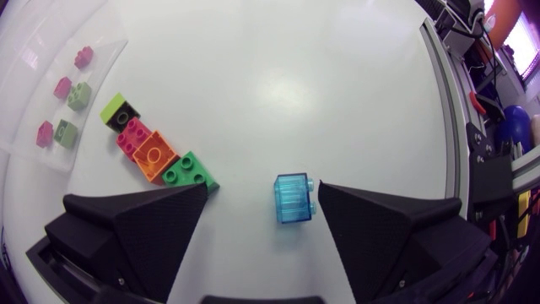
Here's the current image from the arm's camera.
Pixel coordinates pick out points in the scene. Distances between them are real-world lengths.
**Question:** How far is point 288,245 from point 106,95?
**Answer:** About 26.8 cm.

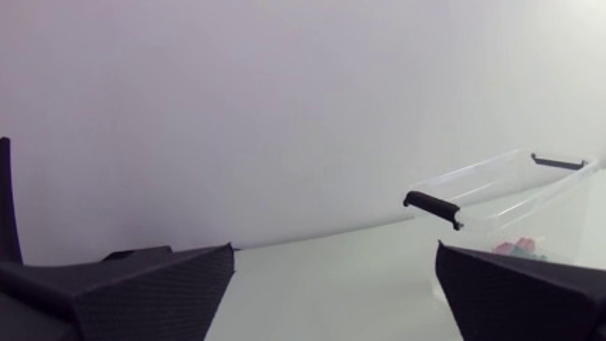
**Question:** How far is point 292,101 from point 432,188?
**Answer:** About 42.2 cm.

